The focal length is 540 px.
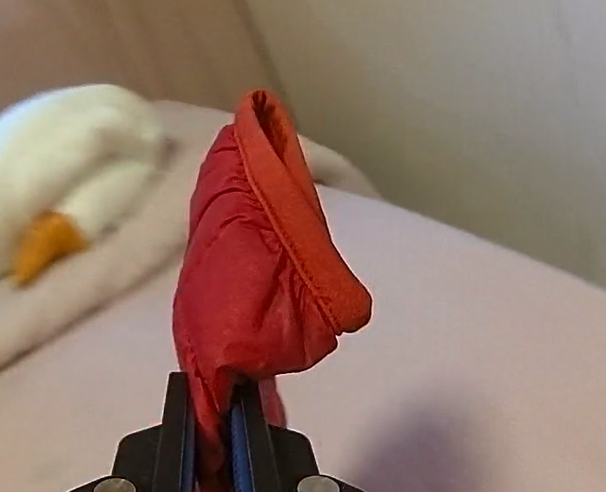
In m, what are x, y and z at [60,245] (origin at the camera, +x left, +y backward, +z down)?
(0.343, -0.708, -0.002)

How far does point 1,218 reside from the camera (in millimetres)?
702

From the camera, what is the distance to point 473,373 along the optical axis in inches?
15.17

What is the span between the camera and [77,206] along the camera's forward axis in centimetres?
72.5

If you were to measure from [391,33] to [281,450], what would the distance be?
3.336 ft

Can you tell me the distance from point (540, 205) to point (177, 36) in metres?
0.99

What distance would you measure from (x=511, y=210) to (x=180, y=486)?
1.02 metres

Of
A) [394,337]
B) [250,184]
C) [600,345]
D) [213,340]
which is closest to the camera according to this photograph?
[213,340]

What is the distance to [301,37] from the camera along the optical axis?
123.9 centimetres

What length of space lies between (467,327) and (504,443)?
0.384ft

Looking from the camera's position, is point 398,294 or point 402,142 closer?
point 398,294

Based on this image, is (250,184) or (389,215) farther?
(389,215)

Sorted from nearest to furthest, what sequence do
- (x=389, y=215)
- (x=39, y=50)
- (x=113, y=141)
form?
(x=389, y=215) < (x=113, y=141) < (x=39, y=50)

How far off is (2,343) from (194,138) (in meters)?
0.46

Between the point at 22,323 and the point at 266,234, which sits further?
the point at 22,323

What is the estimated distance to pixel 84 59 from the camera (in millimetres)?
1225

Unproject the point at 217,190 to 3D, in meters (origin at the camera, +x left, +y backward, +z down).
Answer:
(0.021, -0.132, -0.014)

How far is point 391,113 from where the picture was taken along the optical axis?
3.759 feet

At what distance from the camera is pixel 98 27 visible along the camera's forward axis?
3.961 ft

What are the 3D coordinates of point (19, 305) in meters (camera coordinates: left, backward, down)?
(0.387, -0.662, 0.083)

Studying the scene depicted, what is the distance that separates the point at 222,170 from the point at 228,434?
0.07 metres

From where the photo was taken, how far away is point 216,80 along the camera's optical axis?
142.6 centimetres

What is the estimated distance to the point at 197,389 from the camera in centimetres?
10.7
